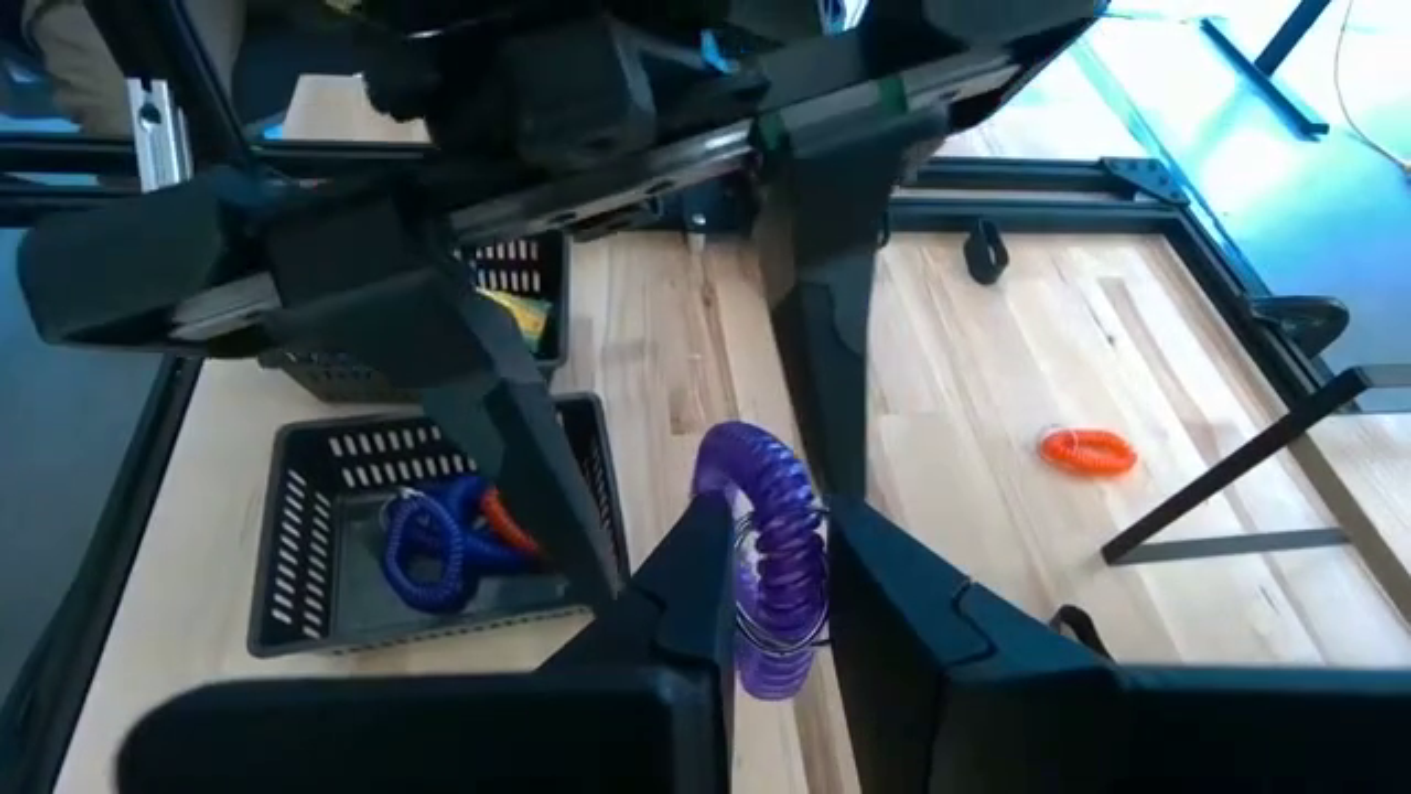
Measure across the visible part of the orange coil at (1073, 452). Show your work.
Physical span ≈ 6.5 cm
Opposite edges: (1039, 452), (1134, 452)
Span in the image = 1134 − 1039 = 95 px
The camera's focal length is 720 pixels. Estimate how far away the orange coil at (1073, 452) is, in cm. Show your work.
Depth = focal length × physical span ÷ span in the image = 720 × 6.5 ÷ 95 = 49.3 cm
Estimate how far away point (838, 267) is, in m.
0.13
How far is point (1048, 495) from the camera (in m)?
0.44
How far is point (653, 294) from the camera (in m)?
0.50
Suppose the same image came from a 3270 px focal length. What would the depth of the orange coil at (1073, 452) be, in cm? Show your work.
Depth = focal length × physical span ÷ span in the image = 3270 × 6.5 ÷ 95 = 223.7 cm
